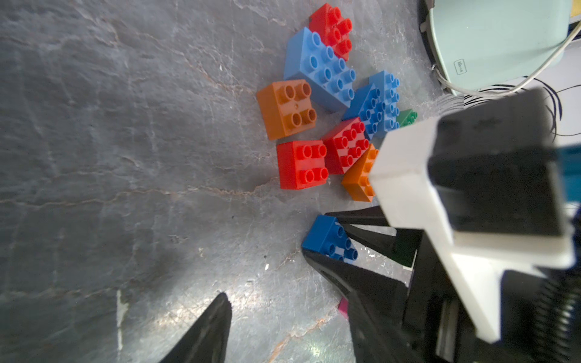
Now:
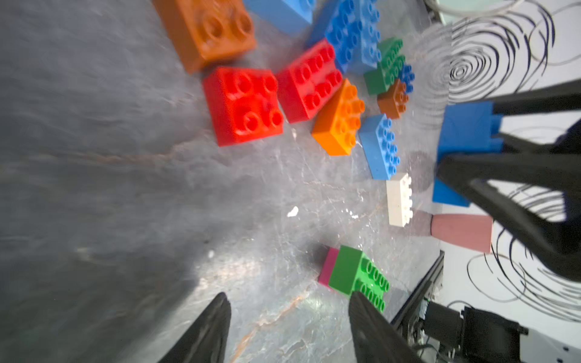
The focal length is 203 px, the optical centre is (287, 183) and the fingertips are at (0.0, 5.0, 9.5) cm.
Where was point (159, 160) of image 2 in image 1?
[247, 195]
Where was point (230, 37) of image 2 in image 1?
[302, 124]
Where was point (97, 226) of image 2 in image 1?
[210, 235]
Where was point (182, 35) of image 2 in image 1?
[274, 121]
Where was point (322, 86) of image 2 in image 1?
[354, 150]
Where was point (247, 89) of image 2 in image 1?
[308, 155]
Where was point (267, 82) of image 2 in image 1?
[320, 150]
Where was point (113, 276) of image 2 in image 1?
[212, 270]
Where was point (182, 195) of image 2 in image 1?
[256, 220]
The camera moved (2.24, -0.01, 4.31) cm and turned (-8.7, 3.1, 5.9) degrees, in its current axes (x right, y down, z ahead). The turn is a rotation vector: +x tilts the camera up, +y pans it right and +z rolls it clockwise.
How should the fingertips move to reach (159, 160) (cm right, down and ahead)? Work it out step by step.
Match in image 1: (247, 195)
Lens distortion: small
Without the rotation = (247, 195) rotated by (8.7, -3.1, -5.9) degrees = (235, 169)
Disparity in x = 235 - 159 = 76 px
Pixels from centre = 235 - 287 = -52 px
Depth = (focal length * move right - pixels from centre * move ahead) / disparity = (203 * 2.24 - (-52) * 4.31) / 76 = (454.72 - (-224.12)) / 76 = 678.84 / 76 = 8.9 cm
Right of the camera = (x - centre x) * depth / focal length = (159 - 287) * 8.9 / 203 = -5.6 cm
Down from the camera = (y - centre y) * depth / focal length = (160 - 183) * 8.9 / 203 = -1.0 cm
Offset = (right, down, depth) - fingertips = (-5.6, -1.0, 8.9) - (0.0, 5.0, 9.5) = (-5.6, -6.0, -0.6) cm
Between the fingers? no
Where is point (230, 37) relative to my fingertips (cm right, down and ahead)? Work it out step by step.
Match in image 1: (302, 124)
Lens distortion: small
Without the rotation = (302, 124) rotated by (8.7, -3.1, -5.9) degrees = (283, 88)
Disparity in x = 283 - 230 = 53 px
Pixels from centre = 283 - 287 = -4 px
Depth = (focal length * move right - pixels from centre * move ahead) / disparity = (203 * 2.24 - (-4) * 4.31) / 53 = (454.72 - (-17.24)) / 53 = 471.96 / 53 = 8.9 cm
Right of the camera ≈ -2.5 cm
Down from the camera ≈ -6.0 cm
Offset = (right, down, depth) - fingertips = (-2.5, -6.0, 8.9) - (0.0, 5.0, 9.5) = (-2.5, -11.0, -0.6) cm
Between the fingers? no
